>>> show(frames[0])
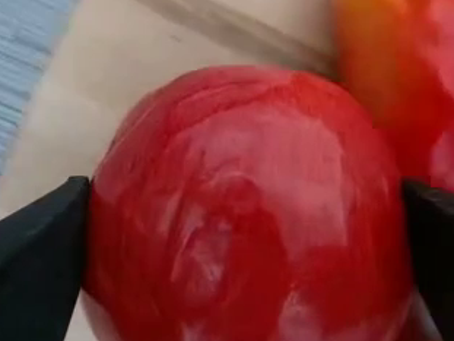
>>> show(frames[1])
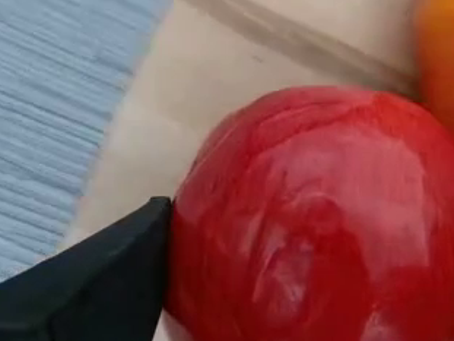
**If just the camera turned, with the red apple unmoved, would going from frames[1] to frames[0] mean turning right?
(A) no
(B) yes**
B

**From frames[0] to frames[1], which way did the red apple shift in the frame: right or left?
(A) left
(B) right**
B

